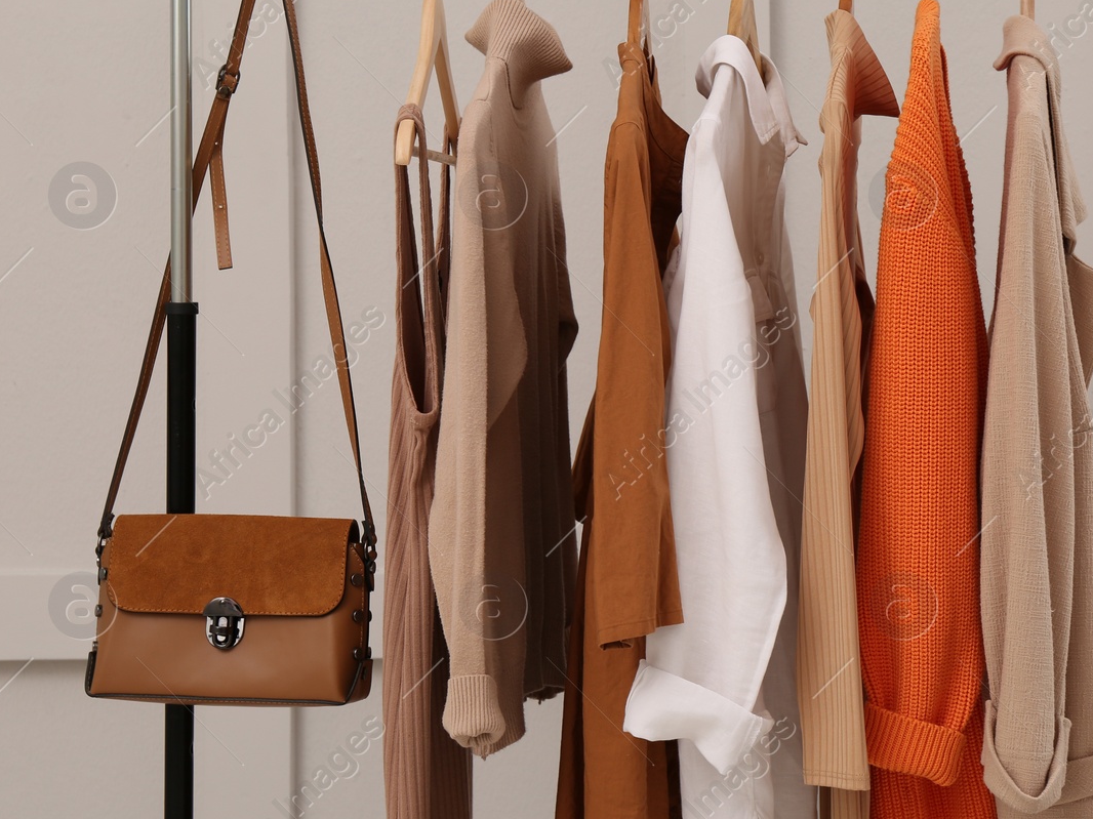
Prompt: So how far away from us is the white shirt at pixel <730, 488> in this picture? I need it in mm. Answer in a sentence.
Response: From the viewpoint of this photo, the white shirt at pixel <730, 488> is 977 millimetres away.

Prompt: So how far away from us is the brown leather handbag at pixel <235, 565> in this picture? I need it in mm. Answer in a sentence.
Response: From the viewpoint of this photo, the brown leather handbag at pixel <235, 565> is 1111 millimetres away.

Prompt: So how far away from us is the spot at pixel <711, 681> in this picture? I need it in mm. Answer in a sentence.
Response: From the viewpoint of this photo, the spot at pixel <711, 681> is 969 millimetres away.

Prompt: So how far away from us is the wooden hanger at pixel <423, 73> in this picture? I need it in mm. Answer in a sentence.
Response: From the viewpoint of this photo, the wooden hanger at pixel <423, 73> is 1071 millimetres away.

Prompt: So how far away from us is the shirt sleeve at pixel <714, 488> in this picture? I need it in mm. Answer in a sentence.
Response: From the viewpoint of this photo, the shirt sleeve at pixel <714, 488> is 990 millimetres away.

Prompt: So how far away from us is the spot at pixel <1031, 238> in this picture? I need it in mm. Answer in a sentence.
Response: From the viewpoint of this photo, the spot at pixel <1031, 238> is 997 millimetres away.

